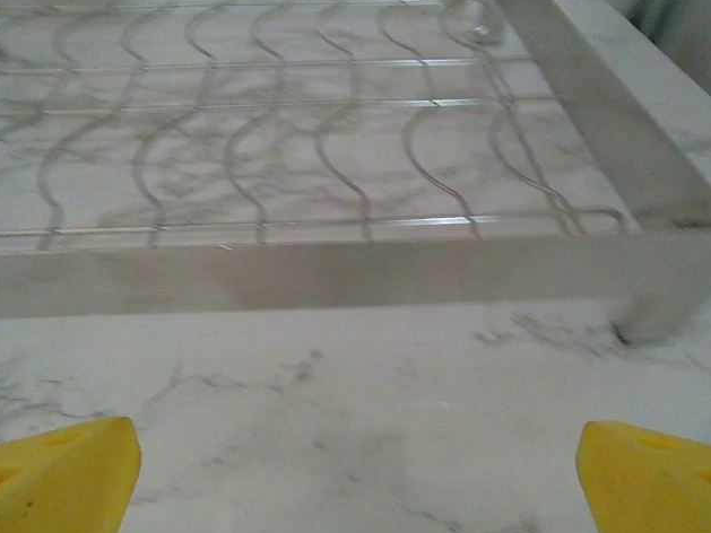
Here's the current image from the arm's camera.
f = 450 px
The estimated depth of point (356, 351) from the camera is 17.5 cm.
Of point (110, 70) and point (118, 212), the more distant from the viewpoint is point (110, 70).
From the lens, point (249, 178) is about 24.3 cm away.
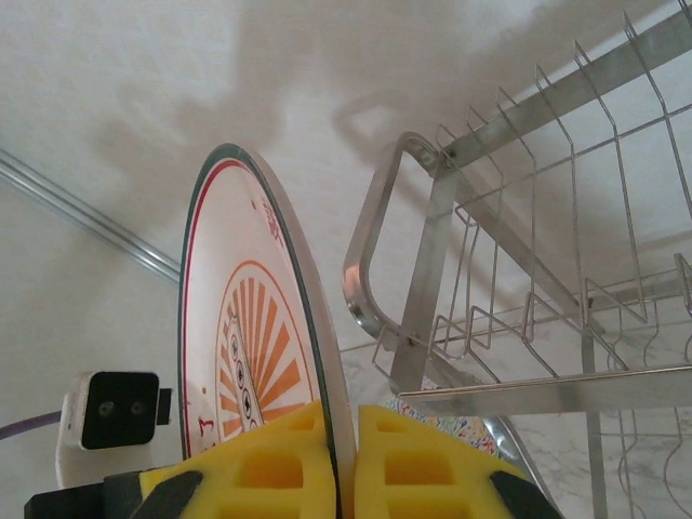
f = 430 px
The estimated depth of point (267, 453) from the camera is 7.1 cm.
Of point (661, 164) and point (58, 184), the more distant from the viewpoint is point (58, 184).
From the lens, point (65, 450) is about 23.1 cm away.
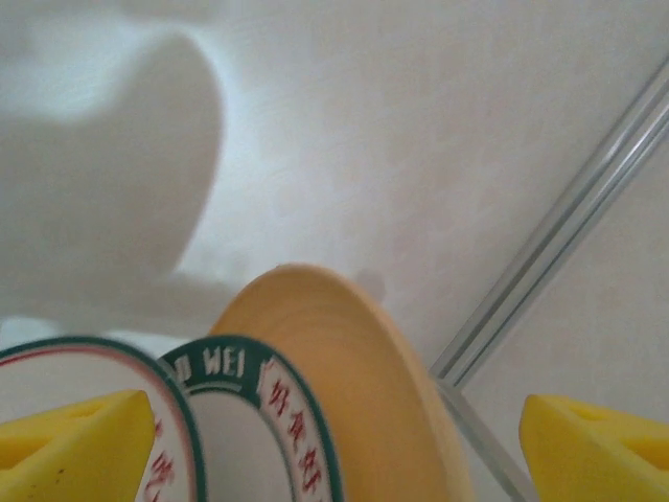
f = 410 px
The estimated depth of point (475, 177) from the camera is 37.4 cm.
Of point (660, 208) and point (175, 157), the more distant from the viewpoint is point (660, 208).
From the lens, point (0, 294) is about 25.5 cm away.
